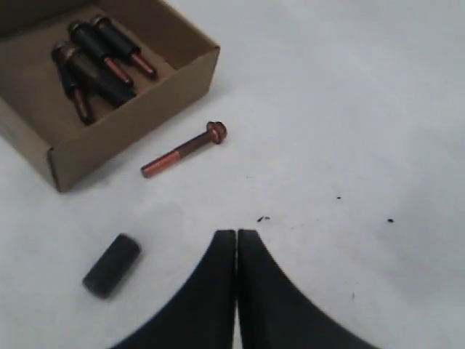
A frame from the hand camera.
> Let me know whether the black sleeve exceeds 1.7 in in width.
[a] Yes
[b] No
b
